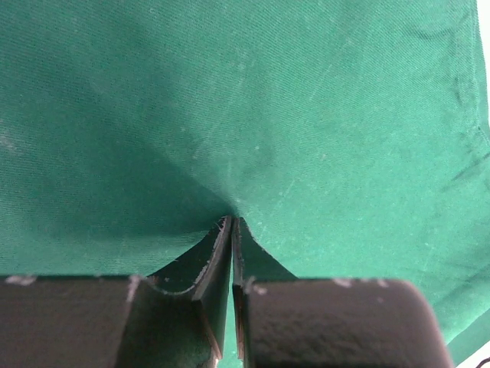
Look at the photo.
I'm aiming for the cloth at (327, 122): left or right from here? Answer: Right, that's it.
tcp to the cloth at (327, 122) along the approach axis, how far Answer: Roughly 3.6 cm.
